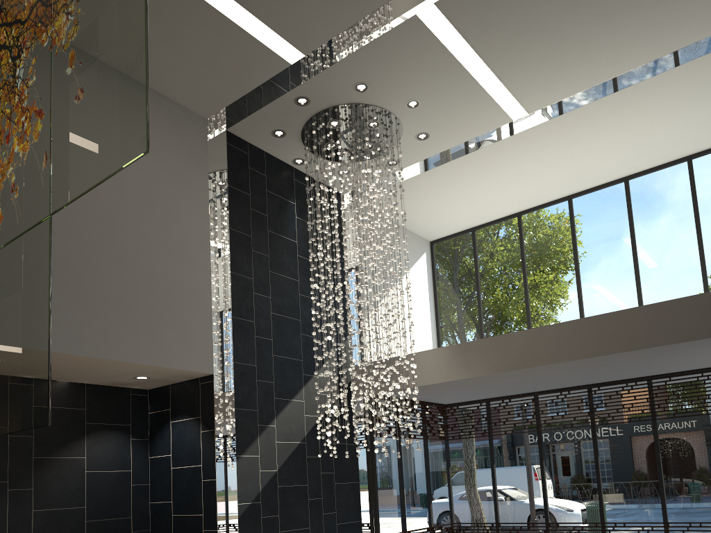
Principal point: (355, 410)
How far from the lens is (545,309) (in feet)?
32.6

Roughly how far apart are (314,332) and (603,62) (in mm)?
4411

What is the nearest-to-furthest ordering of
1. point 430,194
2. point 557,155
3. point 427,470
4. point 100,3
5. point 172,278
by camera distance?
1. point 100,3
2. point 172,278
3. point 557,155
4. point 430,194
5. point 427,470

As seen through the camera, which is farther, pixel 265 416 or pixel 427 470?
pixel 427 470

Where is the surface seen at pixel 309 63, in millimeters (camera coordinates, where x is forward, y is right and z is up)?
(6390, -493, 3703)

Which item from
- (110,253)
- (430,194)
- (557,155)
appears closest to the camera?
(110,253)

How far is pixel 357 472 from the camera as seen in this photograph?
8.77 meters

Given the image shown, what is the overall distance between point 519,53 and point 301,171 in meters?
3.35

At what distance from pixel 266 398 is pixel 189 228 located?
86.0 inches

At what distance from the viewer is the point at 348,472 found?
339 inches

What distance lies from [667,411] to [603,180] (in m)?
3.72

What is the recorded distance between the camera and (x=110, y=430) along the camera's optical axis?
7171 mm

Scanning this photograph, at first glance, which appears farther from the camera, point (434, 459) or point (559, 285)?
point (434, 459)

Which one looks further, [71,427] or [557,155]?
[557,155]

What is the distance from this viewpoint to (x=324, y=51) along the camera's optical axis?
622 centimetres

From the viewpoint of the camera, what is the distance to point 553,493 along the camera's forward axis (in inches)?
380

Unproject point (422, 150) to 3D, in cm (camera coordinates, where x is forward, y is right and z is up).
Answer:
(819, 92, 356)

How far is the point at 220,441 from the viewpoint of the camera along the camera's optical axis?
6831 millimetres

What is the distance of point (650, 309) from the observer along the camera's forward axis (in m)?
6.78

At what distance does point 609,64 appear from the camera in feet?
21.9

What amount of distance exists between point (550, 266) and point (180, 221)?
6095mm

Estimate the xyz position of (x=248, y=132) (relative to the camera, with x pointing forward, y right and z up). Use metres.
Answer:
(7.56, -1.35, 3.51)

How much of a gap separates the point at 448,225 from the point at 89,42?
9728 mm
